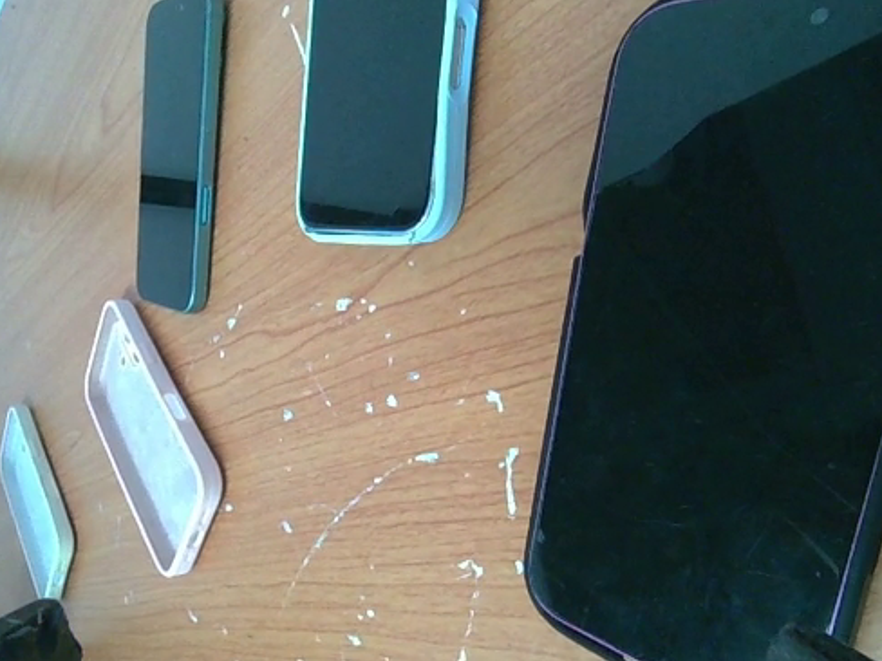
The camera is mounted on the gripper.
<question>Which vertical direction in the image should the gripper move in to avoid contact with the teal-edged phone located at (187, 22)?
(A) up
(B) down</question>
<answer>B</answer>
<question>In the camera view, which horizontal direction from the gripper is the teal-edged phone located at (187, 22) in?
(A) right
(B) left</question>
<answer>B</answer>
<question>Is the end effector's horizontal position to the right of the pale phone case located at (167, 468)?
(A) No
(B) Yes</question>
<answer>B</answer>
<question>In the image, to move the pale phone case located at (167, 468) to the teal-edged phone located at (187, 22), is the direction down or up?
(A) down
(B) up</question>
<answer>B</answer>
